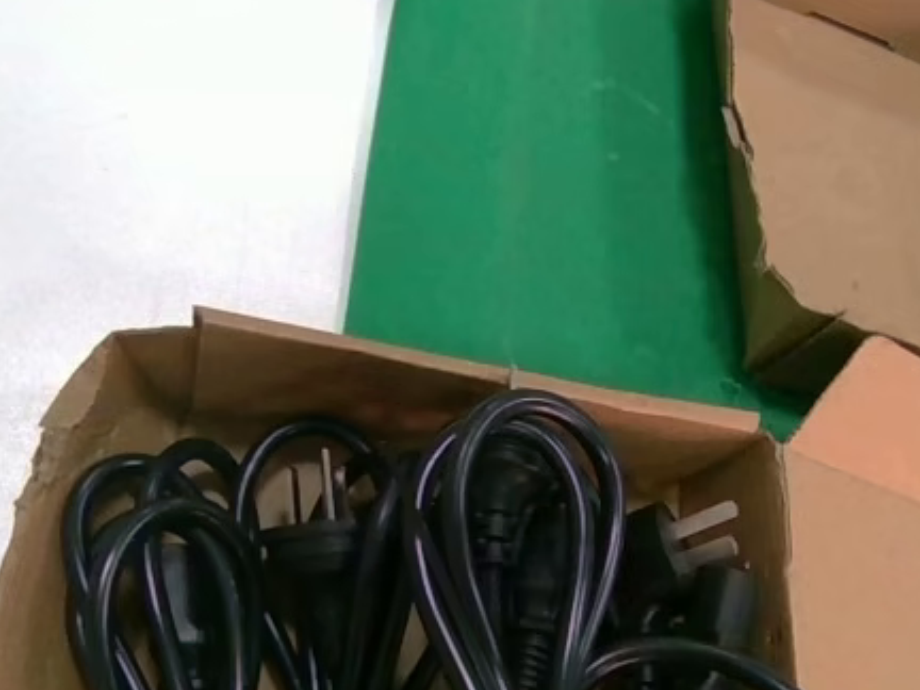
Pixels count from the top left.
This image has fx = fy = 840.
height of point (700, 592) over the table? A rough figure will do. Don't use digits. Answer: Forty-eight millimetres.
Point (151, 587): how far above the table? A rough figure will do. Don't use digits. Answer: Thirty-two millimetres.
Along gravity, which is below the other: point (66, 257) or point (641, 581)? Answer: Point (66, 257).
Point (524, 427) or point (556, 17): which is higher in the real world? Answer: Point (524, 427).
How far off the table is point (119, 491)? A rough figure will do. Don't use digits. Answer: Twenty-two millimetres.
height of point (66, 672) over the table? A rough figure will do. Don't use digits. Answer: Twenty millimetres.
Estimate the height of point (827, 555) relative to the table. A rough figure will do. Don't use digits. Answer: Forty-eight millimetres.
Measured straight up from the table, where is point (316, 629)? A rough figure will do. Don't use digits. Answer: Twenty-five millimetres.
